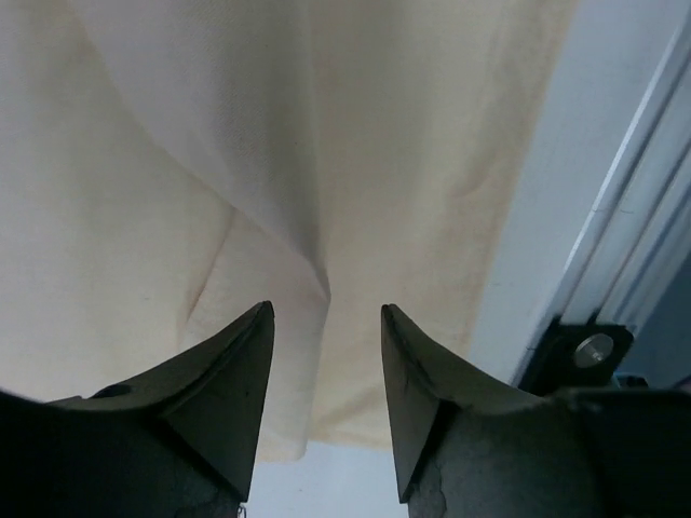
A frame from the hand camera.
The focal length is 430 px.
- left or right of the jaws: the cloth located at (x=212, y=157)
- Left.
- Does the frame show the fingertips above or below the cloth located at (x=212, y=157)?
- Below.
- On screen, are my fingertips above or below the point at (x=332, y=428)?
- Above.
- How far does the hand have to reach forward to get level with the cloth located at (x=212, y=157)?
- 6.8 centimetres.
